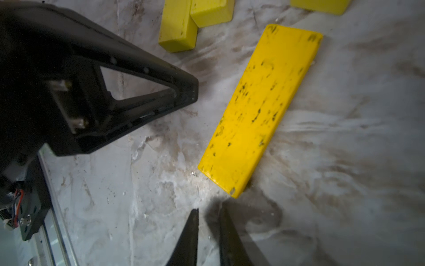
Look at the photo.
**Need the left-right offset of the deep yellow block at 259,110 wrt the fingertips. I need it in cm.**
About 2.7 cm right.

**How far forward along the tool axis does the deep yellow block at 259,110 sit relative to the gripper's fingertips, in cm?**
About 1.5 cm.

